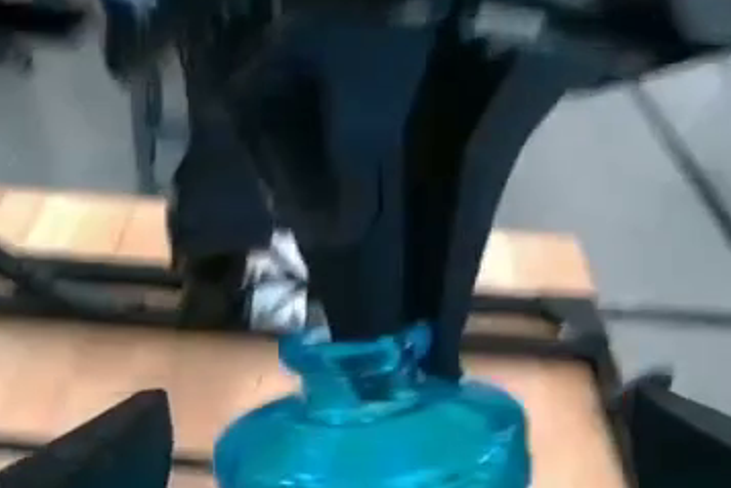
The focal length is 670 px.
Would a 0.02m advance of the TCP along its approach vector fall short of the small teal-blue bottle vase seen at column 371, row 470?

No.

